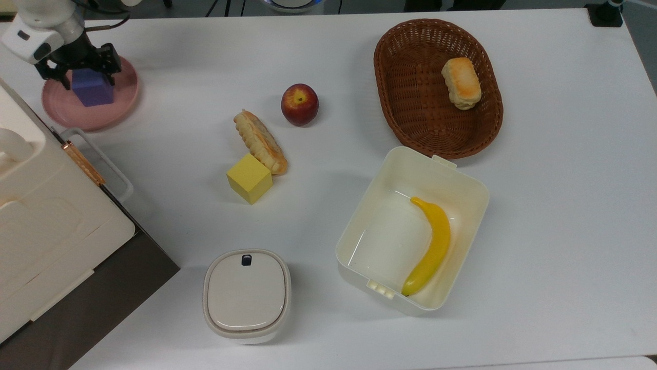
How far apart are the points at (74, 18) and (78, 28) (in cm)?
2.2
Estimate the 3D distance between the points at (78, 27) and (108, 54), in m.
0.091
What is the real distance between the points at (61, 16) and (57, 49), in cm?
8.0
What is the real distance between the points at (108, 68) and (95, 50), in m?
0.052
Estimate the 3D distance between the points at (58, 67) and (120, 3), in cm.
26.0
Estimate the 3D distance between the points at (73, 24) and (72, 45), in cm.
4.8
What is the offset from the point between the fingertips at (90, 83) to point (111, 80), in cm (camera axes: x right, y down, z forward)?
4.8, -0.4, -1.1
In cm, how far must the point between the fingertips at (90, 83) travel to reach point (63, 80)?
5.3
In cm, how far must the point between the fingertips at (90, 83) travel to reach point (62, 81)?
5.4
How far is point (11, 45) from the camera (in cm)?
73.8
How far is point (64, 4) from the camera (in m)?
0.732
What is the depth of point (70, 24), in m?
0.759
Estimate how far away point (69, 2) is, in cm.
74.0
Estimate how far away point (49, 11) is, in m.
0.716
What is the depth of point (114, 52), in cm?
89.1
